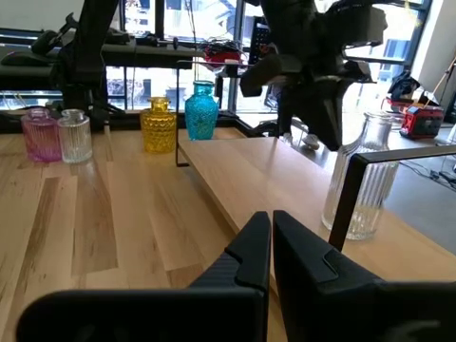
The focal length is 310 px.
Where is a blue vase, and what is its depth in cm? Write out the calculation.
Pixel: (200, 104)
Edge pixels: (185, 110), (218, 110)
Apparent span = 218 - 185 = 33 px
Real span ≈ 6.8 cm
Depth = focal length × real span / apparent span = 310 × 6.8 / 33 = 63.9 cm
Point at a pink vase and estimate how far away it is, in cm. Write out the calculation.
Pixel: (40, 128)
Edge pixels: (36, 107), (45, 162)
Apparent span = √((45 - 36)² + (162 - 107)²) = 56 px
Real span ≈ 9.1 cm
Depth = focal length × real span / apparent span = 310 × 9.1 / 56 = 50.4 cm
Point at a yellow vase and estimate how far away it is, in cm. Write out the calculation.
Pixel: (158, 120)
Edge pixels: (158, 97), (158, 152)
Apparent span = 152 - 97 = 55 px
Real span ≈ 11.3 cm
Depth = focal length × real span / apparent span = 310 × 11.3 / 55 = 63.7 cm
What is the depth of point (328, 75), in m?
0.326
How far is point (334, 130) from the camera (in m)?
0.334
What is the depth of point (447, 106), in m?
4.595
